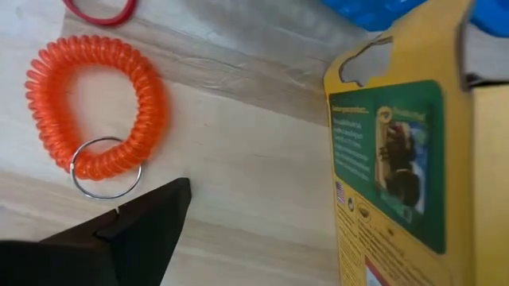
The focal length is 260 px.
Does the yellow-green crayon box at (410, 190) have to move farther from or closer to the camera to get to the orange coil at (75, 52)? Farther
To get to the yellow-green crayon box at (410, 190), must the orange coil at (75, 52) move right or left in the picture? Right
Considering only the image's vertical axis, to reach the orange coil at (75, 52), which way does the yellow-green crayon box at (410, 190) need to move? Up
